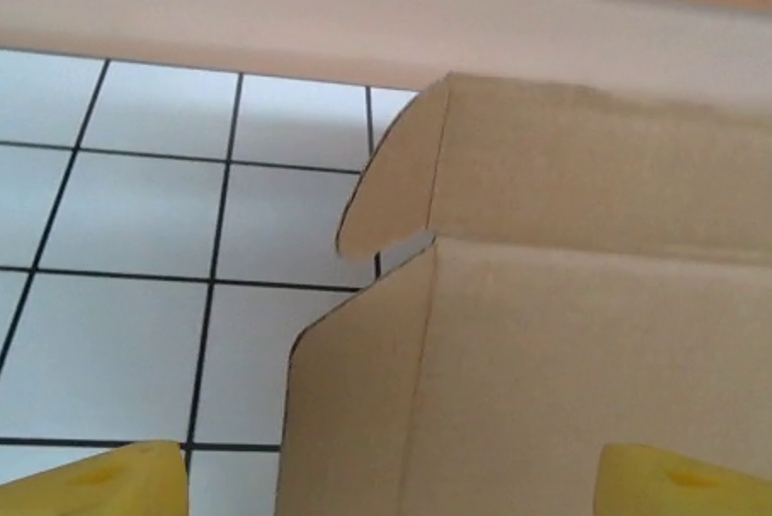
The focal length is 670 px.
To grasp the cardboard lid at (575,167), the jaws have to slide right.
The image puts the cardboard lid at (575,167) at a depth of 21.1 cm.
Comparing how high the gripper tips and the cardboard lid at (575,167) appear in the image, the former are lower.
